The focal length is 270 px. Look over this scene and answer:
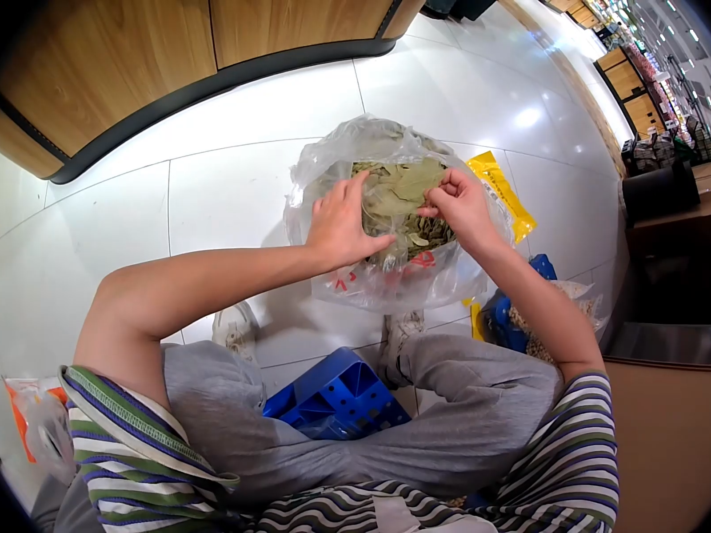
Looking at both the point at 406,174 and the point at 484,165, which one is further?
the point at 484,165

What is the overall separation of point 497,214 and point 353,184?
645mm

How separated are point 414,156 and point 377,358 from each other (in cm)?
50.7

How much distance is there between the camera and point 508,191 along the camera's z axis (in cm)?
83.5

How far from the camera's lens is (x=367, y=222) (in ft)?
1.347

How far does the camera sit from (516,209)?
0.838 metres

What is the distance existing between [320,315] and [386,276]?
0.730ft

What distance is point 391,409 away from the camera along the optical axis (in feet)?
1.869

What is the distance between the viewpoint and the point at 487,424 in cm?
28.6

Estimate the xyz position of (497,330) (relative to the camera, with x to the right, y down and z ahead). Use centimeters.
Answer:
(43.4, 19.7, 74.2)

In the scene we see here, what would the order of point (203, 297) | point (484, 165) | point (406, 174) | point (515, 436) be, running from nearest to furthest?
point (203, 297)
point (515, 436)
point (406, 174)
point (484, 165)

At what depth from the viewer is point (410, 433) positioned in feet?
1.244

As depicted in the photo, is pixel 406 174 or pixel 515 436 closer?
pixel 515 436

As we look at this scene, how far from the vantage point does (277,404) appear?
0.605 m

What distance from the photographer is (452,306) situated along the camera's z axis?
777mm

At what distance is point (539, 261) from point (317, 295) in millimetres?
787

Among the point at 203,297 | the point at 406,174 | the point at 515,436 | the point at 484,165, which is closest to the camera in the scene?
the point at 203,297

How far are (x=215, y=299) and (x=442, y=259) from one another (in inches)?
19.69

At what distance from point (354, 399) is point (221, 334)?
330 millimetres

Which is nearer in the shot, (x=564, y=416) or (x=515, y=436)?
(x=564, y=416)

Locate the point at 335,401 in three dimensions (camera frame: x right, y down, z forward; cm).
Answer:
(-4.4, 28.4, 52.6)

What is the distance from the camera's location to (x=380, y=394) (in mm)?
552

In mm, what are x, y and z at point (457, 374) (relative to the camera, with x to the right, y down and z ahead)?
(167, 178, 405)
